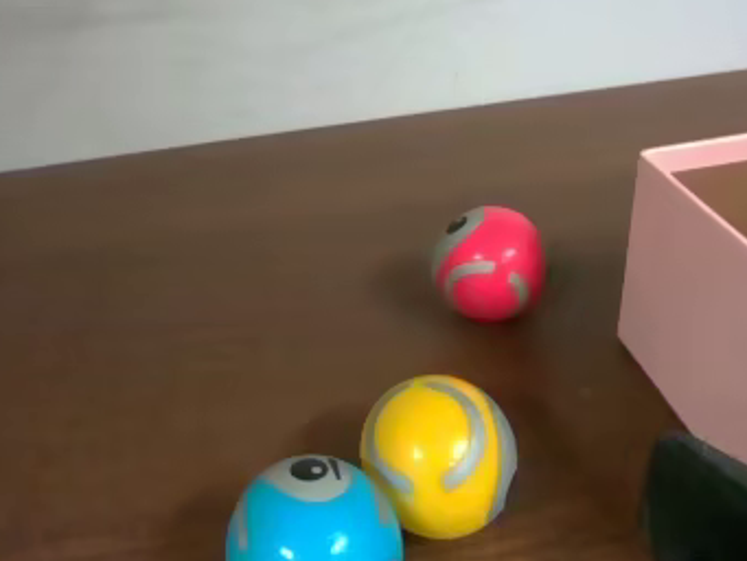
The way the red ball near (x=487, y=264) must go, vertically in the frame, to land at the yellow ball near (x=437, y=432) is down.
The direction the red ball near (x=487, y=264) must move sideways to be horizontally centred in the image is left.
Horizontally, the gripper falls on this side of the yellow ball near (x=437, y=432) in the photo: left
